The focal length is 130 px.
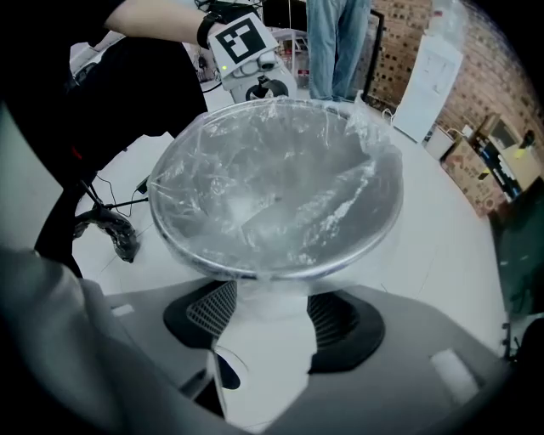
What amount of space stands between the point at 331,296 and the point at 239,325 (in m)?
0.322

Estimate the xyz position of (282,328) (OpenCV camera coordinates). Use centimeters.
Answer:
(2.5, 28.6, 24.9)

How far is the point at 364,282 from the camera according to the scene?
28.1 centimetres

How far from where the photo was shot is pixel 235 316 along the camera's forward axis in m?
0.269

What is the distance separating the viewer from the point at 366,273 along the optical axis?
0.291 meters

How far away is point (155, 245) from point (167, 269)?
0.125 m

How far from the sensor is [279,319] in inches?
10.28

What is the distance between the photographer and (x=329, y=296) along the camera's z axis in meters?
0.075

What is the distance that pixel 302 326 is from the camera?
0.246 m

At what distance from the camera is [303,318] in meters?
0.257

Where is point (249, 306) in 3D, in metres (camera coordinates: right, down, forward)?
(-0.059, 0.241, 0.281)

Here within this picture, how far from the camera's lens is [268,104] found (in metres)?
0.171

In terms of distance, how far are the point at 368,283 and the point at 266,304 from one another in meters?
0.284

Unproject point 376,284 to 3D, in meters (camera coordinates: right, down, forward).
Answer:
(0.295, 0.204, 0.272)

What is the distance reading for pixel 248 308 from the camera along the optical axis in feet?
0.910
